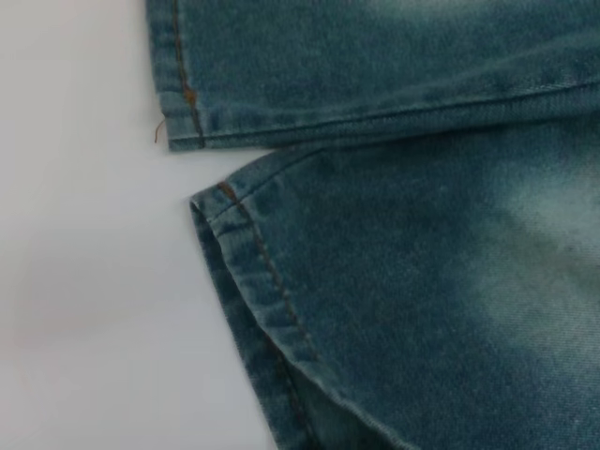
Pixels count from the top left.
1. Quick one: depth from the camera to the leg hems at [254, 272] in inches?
approximately 9.8 inches
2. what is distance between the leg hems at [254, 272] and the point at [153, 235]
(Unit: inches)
approximately 1.9 inches
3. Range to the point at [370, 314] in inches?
approximately 9.5 inches
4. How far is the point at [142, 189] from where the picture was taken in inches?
approximately 10.3 inches
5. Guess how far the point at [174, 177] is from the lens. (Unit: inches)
approximately 10.3 inches
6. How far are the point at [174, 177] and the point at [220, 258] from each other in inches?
approximately 1.7 inches
